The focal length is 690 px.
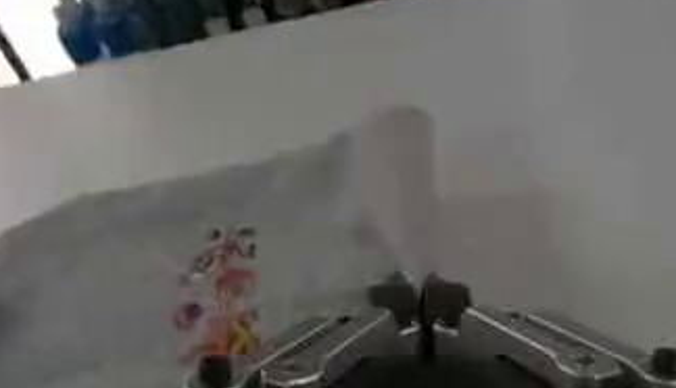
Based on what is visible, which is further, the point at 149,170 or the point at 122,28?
the point at 122,28

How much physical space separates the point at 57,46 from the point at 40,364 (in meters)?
2.08

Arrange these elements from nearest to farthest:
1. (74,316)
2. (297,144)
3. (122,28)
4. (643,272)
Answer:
(643,272) → (74,316) → (297,144) → (122,28)

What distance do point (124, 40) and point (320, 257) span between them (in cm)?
120.2

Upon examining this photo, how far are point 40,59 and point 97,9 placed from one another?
0.97m

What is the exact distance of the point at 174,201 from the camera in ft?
1.04

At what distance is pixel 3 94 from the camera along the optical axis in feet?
1.78

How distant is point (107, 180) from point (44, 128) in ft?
0.35

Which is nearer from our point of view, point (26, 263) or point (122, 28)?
point (26, 263)

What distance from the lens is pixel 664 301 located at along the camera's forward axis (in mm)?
238

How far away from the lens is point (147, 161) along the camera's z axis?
1.353 ft

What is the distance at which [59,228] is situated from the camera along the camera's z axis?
12.61 inches

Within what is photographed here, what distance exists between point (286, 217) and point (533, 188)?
0.356 feet

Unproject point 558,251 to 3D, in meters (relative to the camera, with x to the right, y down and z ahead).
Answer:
(0.088, 0.023, 0.270)

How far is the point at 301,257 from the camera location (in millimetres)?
277

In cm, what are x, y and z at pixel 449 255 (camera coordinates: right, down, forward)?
(4.7, 2.5, 28.5)

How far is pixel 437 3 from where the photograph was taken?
0.46 metres

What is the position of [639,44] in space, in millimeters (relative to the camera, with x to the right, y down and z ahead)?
(164, -81, 357)

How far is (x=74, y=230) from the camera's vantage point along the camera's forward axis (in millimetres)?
318

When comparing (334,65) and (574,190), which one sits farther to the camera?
(334,65)

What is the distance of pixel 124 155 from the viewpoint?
16.67 inches

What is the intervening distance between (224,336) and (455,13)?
0.900 feet

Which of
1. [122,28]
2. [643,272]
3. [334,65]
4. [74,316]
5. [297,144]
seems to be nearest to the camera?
[643,272]
